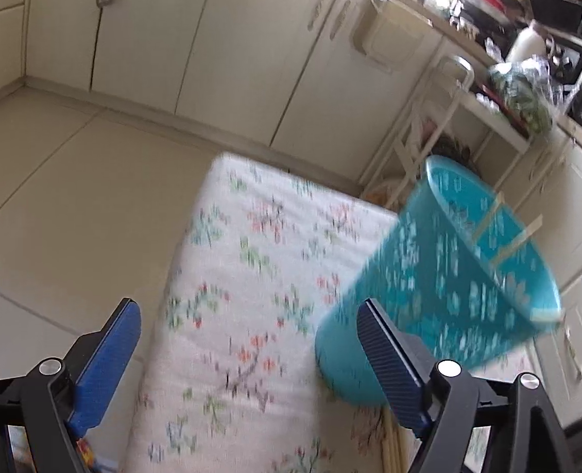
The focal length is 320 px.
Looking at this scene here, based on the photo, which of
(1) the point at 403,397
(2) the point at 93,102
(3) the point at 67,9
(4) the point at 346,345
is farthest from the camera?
(2) the point at 93,102

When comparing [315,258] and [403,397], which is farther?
[315,258]

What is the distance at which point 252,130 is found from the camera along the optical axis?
1.087 metres

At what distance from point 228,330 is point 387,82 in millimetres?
982

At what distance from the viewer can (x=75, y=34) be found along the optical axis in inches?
30.11

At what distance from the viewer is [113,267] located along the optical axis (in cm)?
65.3

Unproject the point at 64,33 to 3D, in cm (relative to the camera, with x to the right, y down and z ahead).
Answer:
(-80.0, -73.9, 75.2)

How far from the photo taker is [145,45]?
2.743ft

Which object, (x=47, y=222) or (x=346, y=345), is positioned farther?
(x=47, y=222)

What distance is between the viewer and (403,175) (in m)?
0.947

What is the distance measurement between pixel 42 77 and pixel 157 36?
56.8 centimetres

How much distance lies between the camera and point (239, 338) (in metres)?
0.221

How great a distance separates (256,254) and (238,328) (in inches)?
3.02

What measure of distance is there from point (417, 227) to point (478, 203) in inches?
3.97

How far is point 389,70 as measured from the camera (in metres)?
0.903

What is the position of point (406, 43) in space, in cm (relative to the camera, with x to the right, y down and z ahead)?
(34.4, -52.7, 72.8)

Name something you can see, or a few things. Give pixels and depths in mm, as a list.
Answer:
- pale tiled floor (69, 192): 714 mm

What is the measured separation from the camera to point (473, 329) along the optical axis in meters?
0.135
